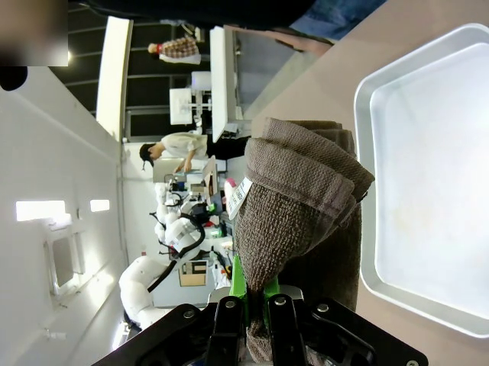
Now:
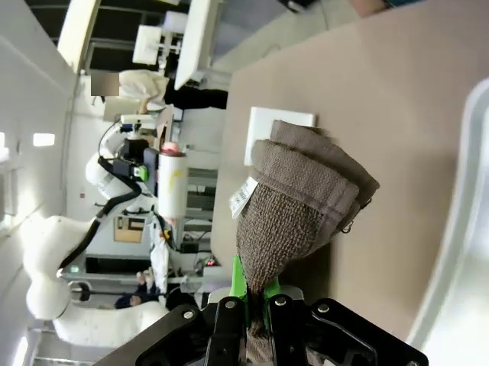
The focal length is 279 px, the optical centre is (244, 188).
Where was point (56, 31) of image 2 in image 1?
[93, 104]
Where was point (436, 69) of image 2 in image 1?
[348, 87]
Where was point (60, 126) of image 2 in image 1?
[113, 191]
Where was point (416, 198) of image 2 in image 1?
hidden
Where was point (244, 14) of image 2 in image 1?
[260, 61]
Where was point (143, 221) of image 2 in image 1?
[205, 264]
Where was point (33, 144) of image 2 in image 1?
[90, 210]
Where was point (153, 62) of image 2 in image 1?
[190, 122]
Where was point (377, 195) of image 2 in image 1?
hidden
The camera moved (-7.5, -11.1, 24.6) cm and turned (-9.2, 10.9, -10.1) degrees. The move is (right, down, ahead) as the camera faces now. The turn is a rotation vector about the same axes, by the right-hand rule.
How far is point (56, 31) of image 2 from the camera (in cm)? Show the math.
Same point in image 1: (93, 104)
Lens distortion: too large to triangulate
Depth ≈ 344.8 cm
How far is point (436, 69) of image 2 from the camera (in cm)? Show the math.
Same point in image 1: (348, 87)
Lens distortion: too large to triangulate
Depth ≈ 24.8 cm
